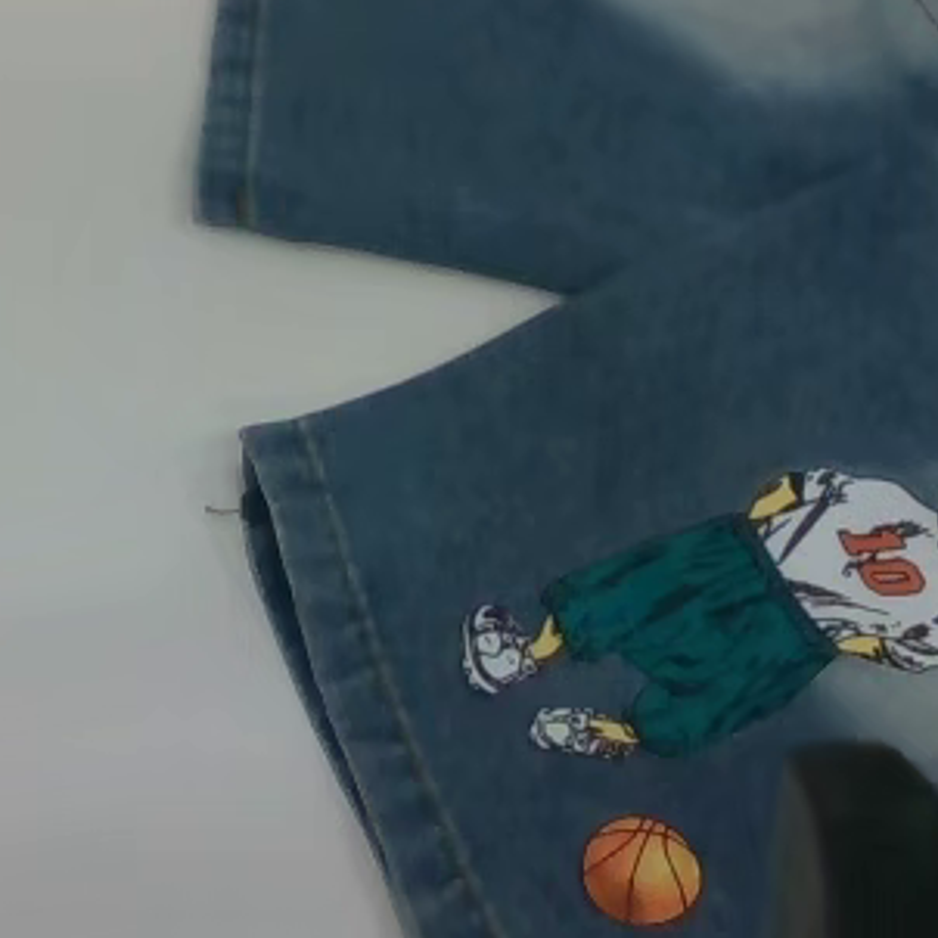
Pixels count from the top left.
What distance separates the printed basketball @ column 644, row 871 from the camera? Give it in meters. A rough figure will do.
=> Roughly 0.45 m.
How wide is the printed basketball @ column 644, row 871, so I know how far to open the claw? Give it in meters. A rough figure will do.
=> Roughly 0.03 m.
